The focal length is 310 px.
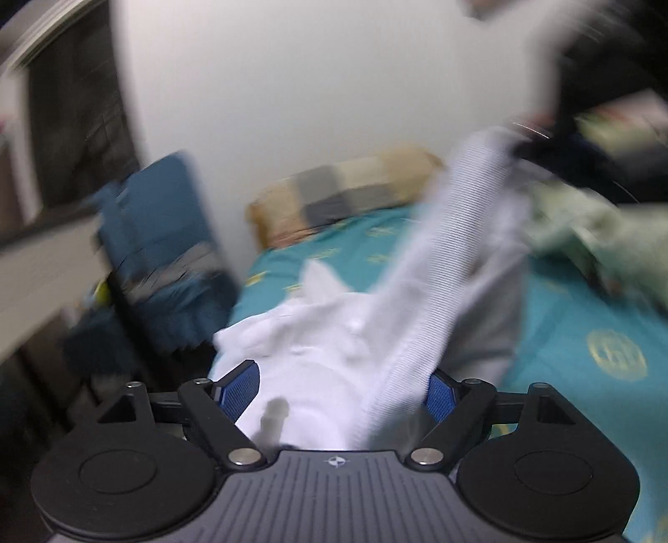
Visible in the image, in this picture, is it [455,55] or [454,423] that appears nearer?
[454,423]

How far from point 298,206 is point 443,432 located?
1096 millimetres

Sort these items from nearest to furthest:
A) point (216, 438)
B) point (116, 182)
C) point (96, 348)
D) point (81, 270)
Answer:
point (216, 438) < point (81, 270) < point (96, 348) < point (116, 182)

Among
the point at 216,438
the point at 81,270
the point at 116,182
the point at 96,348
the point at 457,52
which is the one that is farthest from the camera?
the point at 116,182

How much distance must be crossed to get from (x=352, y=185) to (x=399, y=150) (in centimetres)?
28.8

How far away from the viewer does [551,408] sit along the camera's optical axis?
0.247 feet

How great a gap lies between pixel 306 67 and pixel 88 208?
108.5 cm

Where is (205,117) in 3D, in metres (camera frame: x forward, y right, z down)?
(1.165, -0.596, -0.787)

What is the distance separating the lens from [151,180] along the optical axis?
46.77 inches

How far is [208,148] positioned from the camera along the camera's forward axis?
3.987 ft

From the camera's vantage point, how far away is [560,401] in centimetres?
7.5

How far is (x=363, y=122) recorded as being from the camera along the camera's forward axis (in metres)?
1.24

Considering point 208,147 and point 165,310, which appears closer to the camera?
point 165,310

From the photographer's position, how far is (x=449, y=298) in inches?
4.62

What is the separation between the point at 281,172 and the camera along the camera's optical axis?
50.51 inches

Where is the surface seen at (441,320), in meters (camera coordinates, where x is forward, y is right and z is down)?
(0.118, 0.041, 0.012)

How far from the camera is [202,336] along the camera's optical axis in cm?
104.5

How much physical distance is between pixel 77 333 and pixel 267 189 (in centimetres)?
97.6

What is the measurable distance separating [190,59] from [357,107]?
0.85m

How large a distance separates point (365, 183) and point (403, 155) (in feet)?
0.78

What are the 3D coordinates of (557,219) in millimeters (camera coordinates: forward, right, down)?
(370, 329, -107)

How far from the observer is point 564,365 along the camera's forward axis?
0.24 meters

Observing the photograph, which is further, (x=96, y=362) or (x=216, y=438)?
(x=96, y=362)
